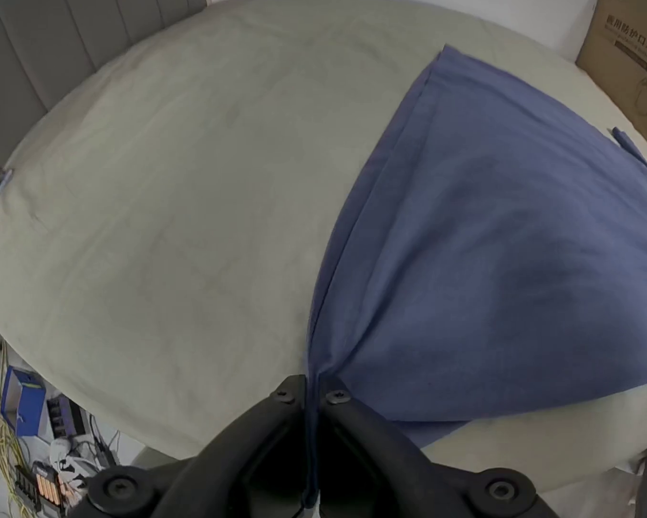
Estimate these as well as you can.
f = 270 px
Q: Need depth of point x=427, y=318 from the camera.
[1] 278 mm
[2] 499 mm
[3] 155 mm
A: 3
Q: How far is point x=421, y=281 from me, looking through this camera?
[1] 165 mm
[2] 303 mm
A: 1
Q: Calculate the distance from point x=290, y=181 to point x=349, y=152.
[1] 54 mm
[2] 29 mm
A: 1
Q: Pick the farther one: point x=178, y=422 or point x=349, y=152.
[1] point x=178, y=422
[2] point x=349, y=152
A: 2
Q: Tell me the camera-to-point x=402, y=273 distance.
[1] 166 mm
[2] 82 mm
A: 1
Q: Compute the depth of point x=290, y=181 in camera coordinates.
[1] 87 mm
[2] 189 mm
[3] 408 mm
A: 2
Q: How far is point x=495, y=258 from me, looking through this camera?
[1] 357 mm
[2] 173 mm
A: 2
